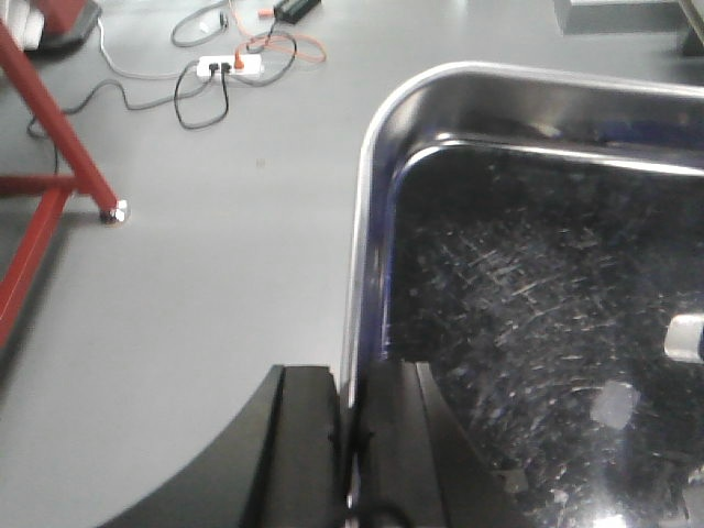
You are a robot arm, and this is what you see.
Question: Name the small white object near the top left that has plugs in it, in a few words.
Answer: A power strip.

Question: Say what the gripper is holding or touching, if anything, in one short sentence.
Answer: The gripper is at the rim of a shiny metal tray and appears to be gripping it.

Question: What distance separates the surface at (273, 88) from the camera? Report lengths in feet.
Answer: 6.0

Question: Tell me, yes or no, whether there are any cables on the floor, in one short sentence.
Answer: Yes, there are cables on the floor.

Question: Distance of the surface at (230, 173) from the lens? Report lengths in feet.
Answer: 5.2

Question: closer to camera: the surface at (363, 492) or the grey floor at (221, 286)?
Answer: surface at (363, 492)

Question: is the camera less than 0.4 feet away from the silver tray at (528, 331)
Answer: no

